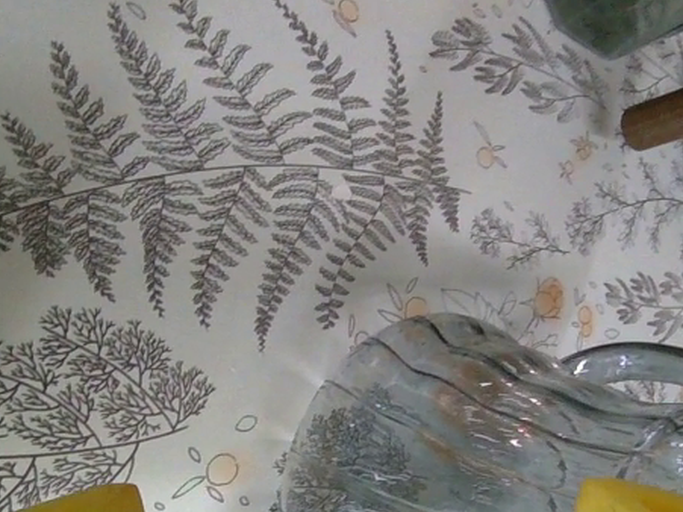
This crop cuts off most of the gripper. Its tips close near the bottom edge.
[request] The ribbed pitcher located at (465, 488) — how far ahead of the fingertips along the approach axis, in cm?
[reply] 3.7cm
[request] Looking at the image, how far left or right of the fingertips is the ribbed pitcher located at (465, 488), in cm?
[reply] 2.6cm right
